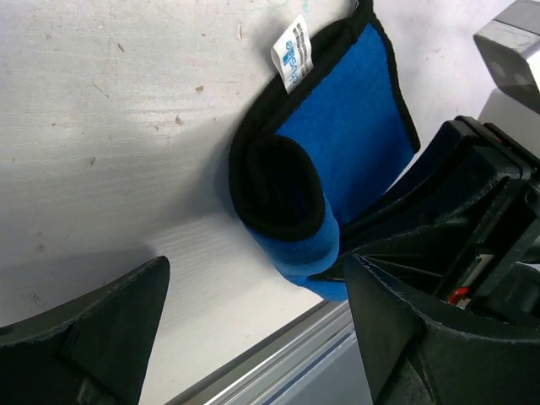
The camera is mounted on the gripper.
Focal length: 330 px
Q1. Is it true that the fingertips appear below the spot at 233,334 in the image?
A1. no

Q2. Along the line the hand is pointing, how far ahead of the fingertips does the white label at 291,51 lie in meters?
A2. 0.08

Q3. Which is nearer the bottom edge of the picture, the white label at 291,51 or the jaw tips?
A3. the jaw tips

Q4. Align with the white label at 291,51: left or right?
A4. right

